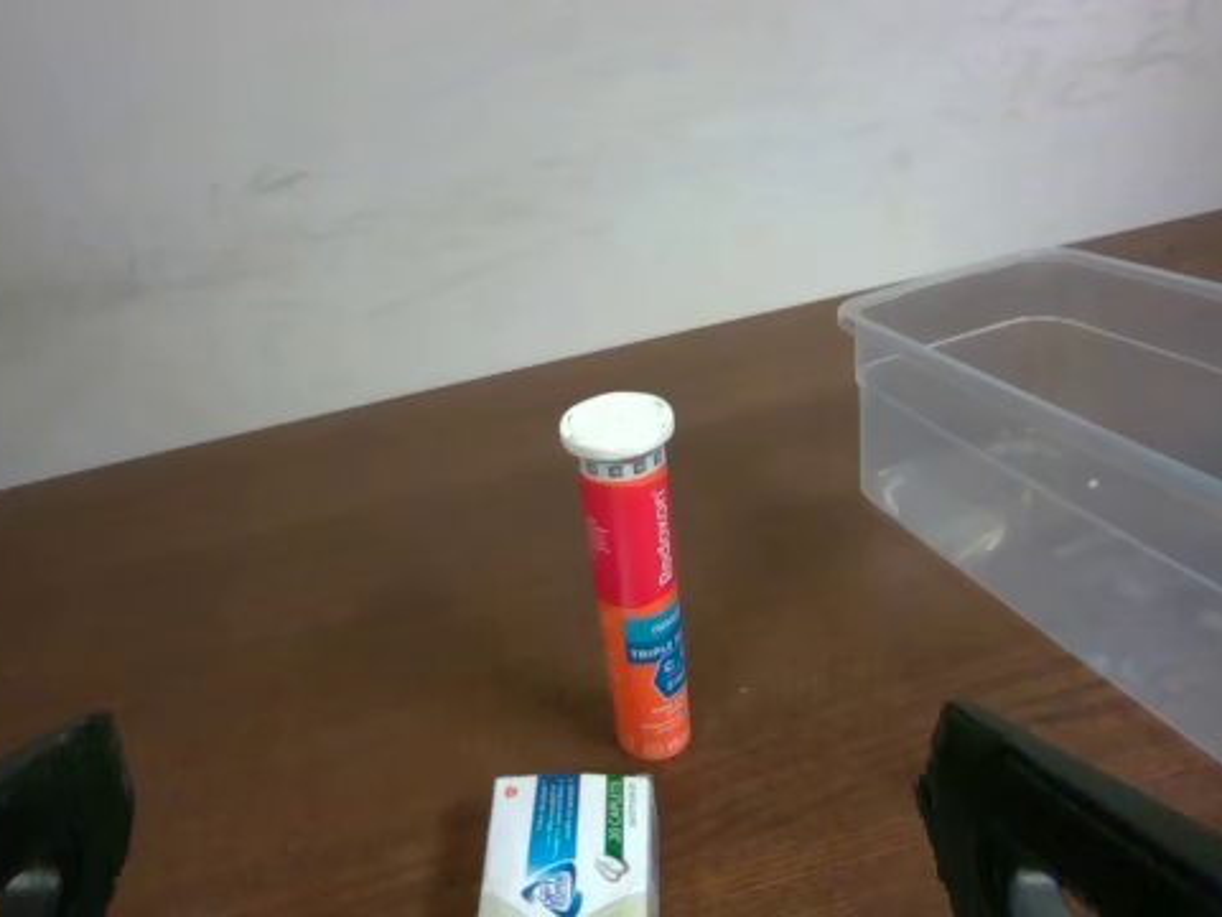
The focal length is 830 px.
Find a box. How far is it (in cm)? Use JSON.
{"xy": [568, 867], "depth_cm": 24.0}
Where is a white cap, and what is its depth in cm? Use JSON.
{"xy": [614, 424], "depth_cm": 24.3}
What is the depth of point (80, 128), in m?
0.517
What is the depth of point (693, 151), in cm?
59.0
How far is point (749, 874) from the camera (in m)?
0.259
